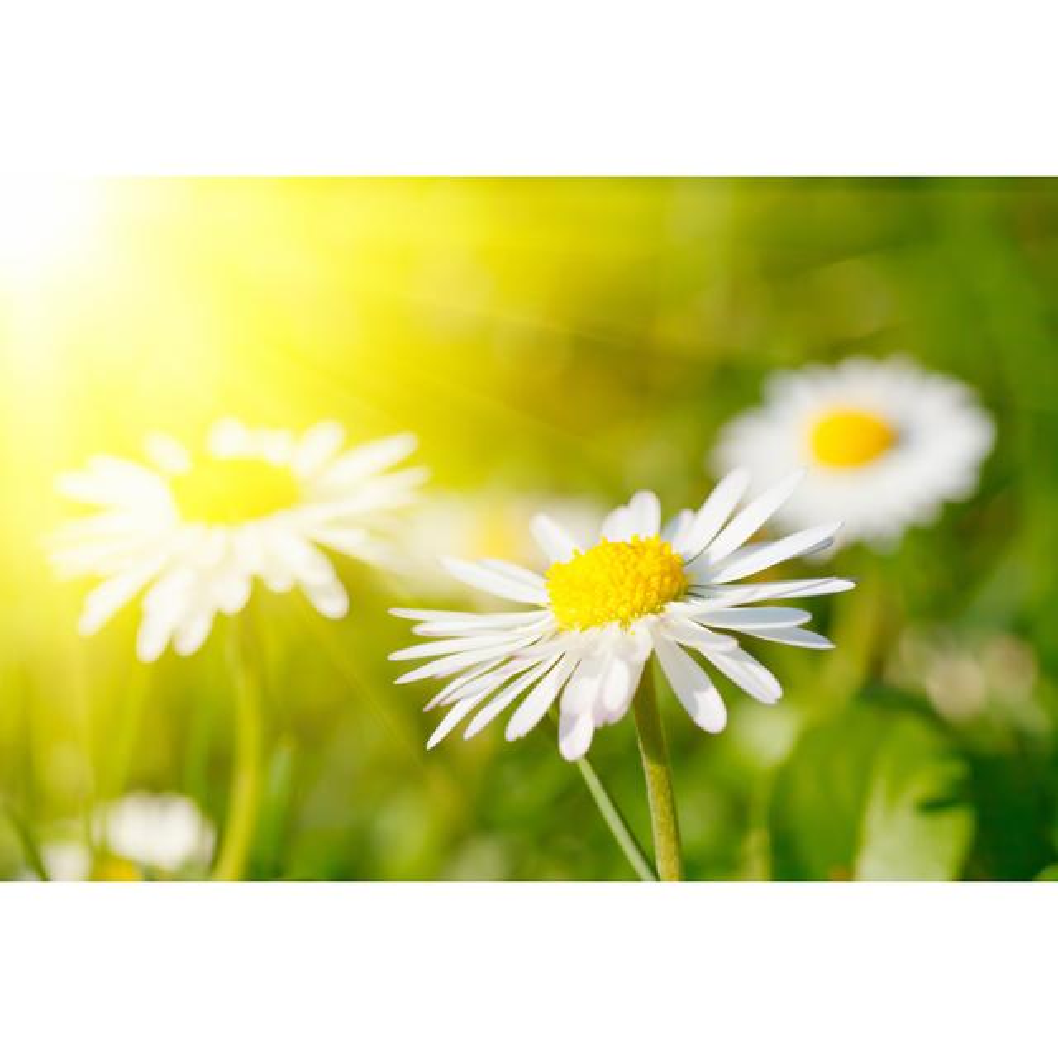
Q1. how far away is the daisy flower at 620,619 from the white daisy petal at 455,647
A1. about 0.4 inches

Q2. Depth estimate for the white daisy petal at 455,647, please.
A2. about 4.7 inches

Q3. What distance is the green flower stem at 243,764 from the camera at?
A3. about 5.5 inches

